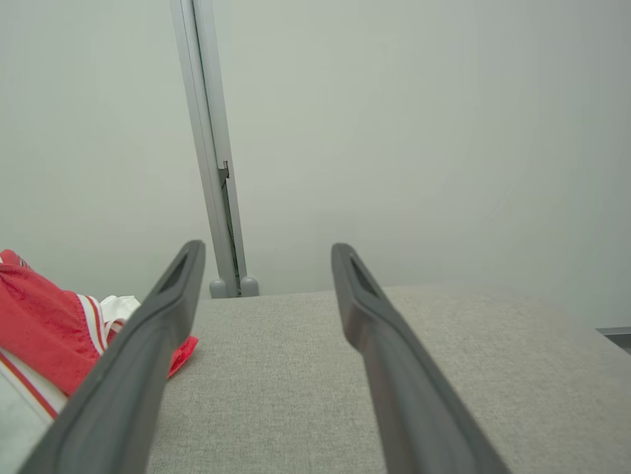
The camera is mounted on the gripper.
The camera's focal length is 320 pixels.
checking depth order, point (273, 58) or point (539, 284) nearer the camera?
point (273, 58)
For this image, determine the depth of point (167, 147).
577mm
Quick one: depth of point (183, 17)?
505mm
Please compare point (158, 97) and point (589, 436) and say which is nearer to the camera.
point (589, 436)
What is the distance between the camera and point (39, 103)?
523mm
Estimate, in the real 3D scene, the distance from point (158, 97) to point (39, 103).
233mm
